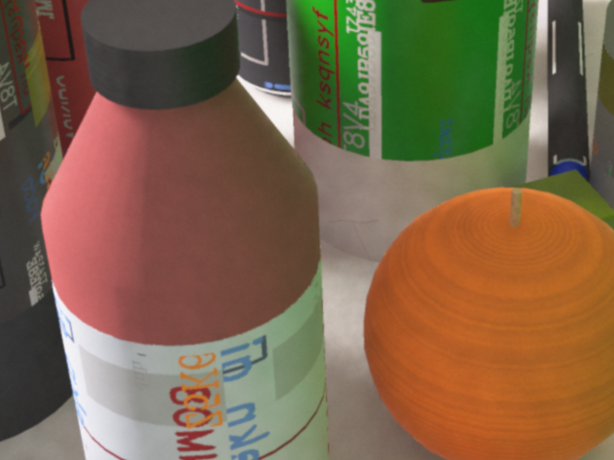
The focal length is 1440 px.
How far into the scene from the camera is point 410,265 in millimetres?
356

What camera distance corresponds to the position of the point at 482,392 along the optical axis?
34.1 centimetres

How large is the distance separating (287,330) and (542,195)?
95mm

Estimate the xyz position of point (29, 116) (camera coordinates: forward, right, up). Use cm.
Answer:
(35.7, -6.9, 2.8)

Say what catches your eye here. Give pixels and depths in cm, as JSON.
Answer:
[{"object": "marker", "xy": [566, 84], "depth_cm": 50.5}, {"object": "bottle", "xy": [186, 254], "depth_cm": 28.3}]

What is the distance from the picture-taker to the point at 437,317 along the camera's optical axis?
1.130 feet

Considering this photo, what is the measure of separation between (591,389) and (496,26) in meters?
0.115

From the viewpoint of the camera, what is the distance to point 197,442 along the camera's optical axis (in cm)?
31.1

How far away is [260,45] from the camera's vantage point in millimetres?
515

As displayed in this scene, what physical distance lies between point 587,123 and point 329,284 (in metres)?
0.115

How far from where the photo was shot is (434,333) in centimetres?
34.4

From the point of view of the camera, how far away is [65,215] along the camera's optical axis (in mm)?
293

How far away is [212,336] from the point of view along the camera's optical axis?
293 millimetres

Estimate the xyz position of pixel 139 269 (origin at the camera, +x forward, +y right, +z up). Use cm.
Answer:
(28.4, -3.3, -0.8)

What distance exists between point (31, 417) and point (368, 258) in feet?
0.386
